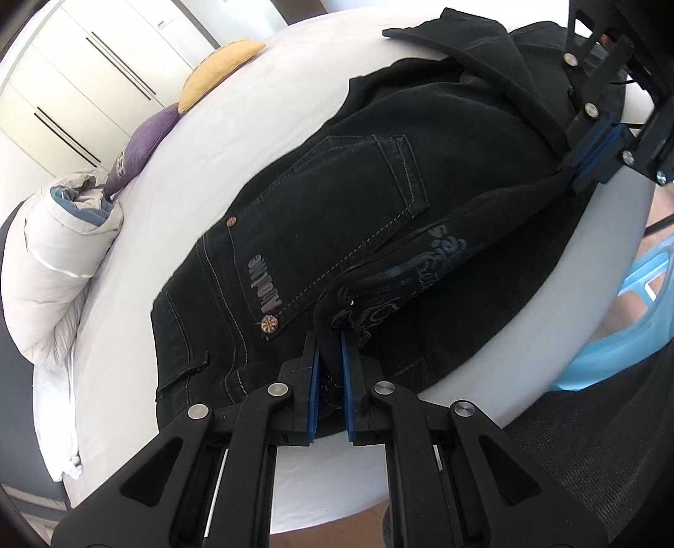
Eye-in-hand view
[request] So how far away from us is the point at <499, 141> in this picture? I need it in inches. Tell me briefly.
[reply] From the viewpoint of this photo, the point at <499, 141> is 5.6 inches away.
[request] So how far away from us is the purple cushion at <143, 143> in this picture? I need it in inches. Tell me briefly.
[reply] From the viewpoint of this photo, the purple cushion at <143, 143> is 29.6 inches away.
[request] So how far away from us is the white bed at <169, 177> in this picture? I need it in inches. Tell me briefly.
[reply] From the viewpoint of this photo, the white bed at <169, 177> is 20.0 inches away.
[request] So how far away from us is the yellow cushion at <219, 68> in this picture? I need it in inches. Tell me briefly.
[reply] From the viewpoint of this photo, the yellow cushion at <219, 68> is 30.8 inches away.
